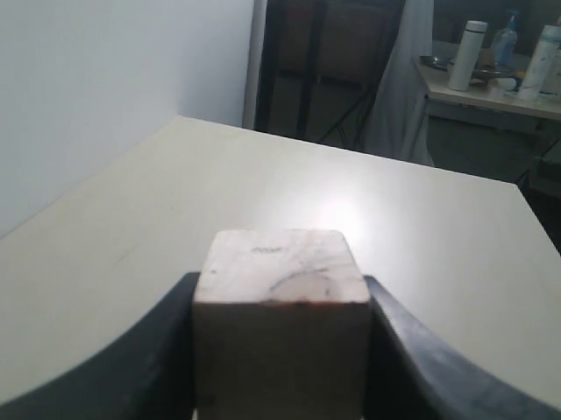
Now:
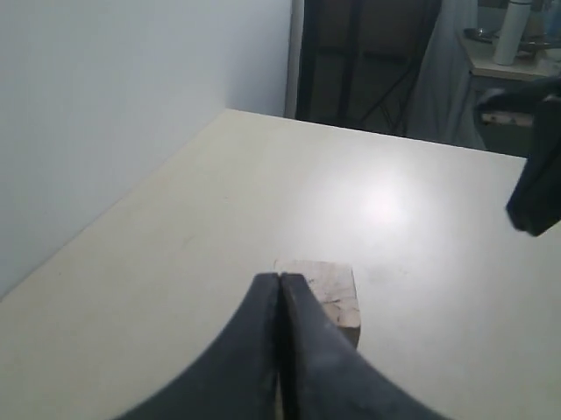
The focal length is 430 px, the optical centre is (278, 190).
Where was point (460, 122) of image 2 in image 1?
[415, 146]
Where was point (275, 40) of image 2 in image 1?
[234, 50]
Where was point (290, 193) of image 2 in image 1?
[243, 204]
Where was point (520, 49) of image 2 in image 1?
[473, 76]
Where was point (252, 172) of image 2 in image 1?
[202, 180]
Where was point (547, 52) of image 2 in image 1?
[498, 81]
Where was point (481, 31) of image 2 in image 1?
[436, 59]
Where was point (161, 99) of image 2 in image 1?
[103, 95]
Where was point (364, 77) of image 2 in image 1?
[322, 100]
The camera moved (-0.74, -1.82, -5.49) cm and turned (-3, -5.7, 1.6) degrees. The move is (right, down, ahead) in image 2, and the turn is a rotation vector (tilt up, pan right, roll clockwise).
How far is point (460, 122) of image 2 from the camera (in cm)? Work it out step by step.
Match in image 1: (415, 146)
Lens distortion: small
Without the rotation = (415, 146) rotated by (3, 5.7, -1.6) degrees = (463, 116)
Parallax in y = 116 - 122 = -6 px, too small to triangulate
Depth ≈ 189.5 cm
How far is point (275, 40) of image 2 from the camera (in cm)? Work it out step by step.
Match in image 1: (234, 50)
Lens distortion: small
Without the rotation = (234, 50) rotated by (3, 5.7, -1.6) degrees = (272, 26)
Parallax in y = 26 - 40 = -14 px
Pixels from centre = 26 - 190 = -164 px
Depth = (focal length × move down - pixels from centre × move ahead) / parallax = (430 × (-1.82) - (-164) × (-5.49)) / (-14) = (-782.6 - 900.36) / (-14) = -1682.96 / (-14) = 120.2 cm
